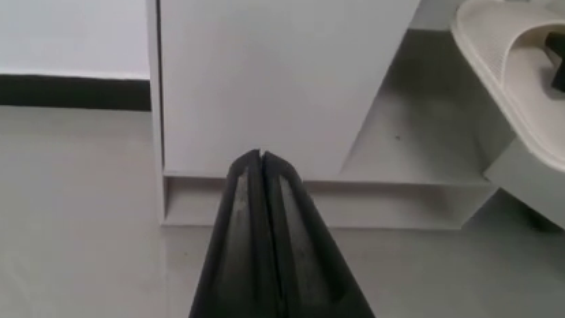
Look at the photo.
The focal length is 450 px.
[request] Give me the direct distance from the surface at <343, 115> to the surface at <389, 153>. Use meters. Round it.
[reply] 0.19m
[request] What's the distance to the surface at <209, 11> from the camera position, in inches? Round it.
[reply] 18in
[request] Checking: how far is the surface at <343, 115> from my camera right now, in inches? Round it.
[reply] 23in
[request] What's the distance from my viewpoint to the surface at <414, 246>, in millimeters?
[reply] 825mm
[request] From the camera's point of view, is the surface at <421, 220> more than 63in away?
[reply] no
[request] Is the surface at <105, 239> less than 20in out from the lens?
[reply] no
